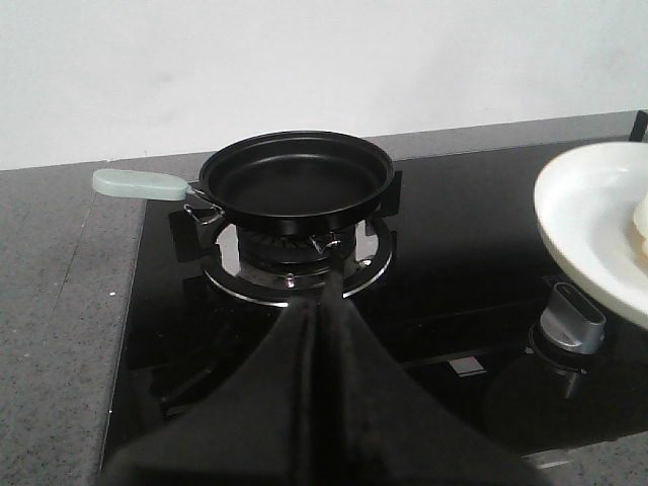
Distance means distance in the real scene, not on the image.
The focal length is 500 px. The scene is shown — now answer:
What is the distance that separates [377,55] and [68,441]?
564 millimetres

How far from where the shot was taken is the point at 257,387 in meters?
0.079

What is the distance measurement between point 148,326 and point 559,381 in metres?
0.299

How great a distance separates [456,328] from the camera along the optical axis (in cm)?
38.0

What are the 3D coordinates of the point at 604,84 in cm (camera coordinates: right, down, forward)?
(43.9, -21.3, 78.5)

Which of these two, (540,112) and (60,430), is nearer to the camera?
(60,430)

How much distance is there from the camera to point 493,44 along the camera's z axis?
0.706m

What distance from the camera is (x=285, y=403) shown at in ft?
0.238

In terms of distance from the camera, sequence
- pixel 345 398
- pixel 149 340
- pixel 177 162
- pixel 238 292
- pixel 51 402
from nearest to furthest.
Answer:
pixel 345 398 → pixel 51 402 → pixel 149 340 → pixel 238 292 → pixel 177 162

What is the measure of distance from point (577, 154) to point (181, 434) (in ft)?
1.237

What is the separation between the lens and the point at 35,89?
599 mm

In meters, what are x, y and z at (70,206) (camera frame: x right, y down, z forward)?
(-0.283, -0.016, 0.556)

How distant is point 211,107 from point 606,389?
539 mm

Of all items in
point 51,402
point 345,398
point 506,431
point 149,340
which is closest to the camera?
point 345,398

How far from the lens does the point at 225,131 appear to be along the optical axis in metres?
0.682

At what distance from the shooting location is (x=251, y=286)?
0.407 meters

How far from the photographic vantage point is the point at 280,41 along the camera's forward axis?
636 millimetres

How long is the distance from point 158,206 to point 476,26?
1.588 feet

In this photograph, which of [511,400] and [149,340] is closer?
[511,400]

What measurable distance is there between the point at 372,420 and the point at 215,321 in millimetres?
339

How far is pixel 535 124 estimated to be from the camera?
30.38 inches

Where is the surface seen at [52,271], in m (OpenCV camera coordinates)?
(-0.246, 0.046, 0.452)
